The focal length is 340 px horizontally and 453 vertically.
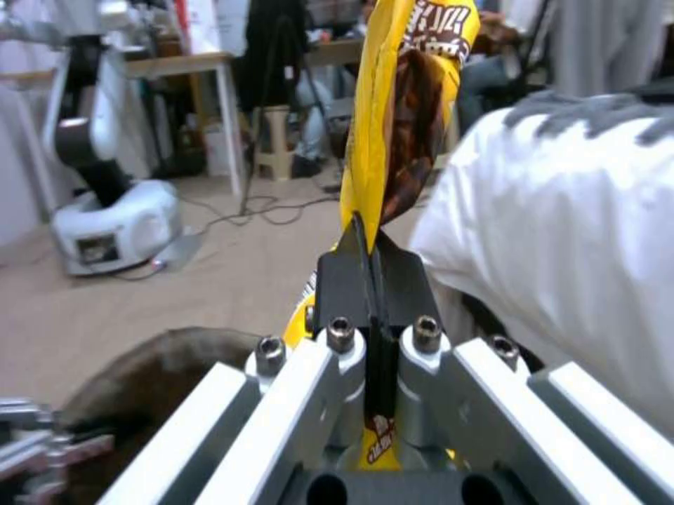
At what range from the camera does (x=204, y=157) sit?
310.2 centimetres

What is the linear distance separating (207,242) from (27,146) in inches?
53.77

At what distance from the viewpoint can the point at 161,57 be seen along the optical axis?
205.0 cm

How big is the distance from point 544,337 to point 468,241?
199 millimetres

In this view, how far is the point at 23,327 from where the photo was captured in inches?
49.29

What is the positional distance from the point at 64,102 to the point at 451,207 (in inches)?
62.92

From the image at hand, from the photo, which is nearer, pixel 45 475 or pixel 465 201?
pixel 45 475

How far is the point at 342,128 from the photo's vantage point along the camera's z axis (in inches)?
107.60

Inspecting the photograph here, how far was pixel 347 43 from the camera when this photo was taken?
8.150ft

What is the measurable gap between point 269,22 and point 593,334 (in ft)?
7.057

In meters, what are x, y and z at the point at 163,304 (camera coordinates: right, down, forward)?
(-0.662, 0.134, 1.292)

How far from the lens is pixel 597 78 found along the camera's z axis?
968 mm

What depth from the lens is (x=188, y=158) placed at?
310.5cm

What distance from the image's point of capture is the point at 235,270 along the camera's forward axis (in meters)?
1.467

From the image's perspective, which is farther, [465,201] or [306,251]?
[306,251]

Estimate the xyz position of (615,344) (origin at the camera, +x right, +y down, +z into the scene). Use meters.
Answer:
(0.271, 0.063, 0.332)

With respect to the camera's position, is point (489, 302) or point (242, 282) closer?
point (489, 302)

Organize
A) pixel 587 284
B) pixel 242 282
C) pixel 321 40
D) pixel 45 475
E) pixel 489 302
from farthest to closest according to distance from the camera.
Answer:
pixel 321 40 → pixel 242 282 → pixel 489 302 → pixel 587 284 → pixel 45 475

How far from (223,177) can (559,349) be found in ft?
8.429

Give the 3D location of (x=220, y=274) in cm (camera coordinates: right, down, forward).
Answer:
(-49.7, 5.4, 144.3)

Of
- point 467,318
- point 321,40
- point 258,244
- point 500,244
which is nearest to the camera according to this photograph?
point 500,244

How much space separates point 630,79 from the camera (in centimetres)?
97.7

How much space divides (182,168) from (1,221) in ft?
4.054
